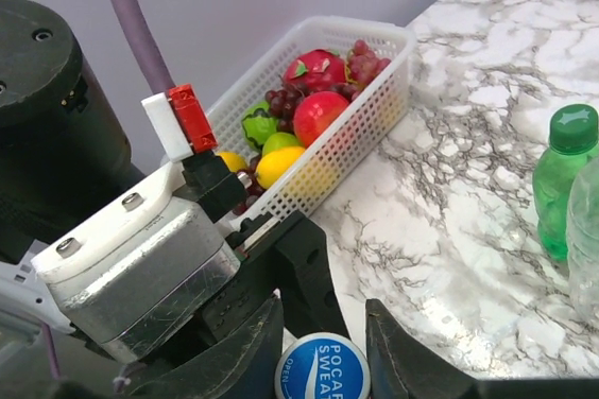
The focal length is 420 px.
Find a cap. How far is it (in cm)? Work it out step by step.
Location: (323, 371)
Edge pixels: (275, 390), (369, 390)
Apparent span = 369 − 275 = 94 px
Real span ≈ 2.6 cm
Depth = focal length × real span ÷ apparent span = 420 × 2.6 ÷ 94 = 11.6 cm
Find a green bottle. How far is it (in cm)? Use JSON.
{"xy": [574, 127], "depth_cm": 27.8}
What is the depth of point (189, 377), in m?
0.081
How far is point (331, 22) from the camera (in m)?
0.624
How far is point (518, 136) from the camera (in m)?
0.497
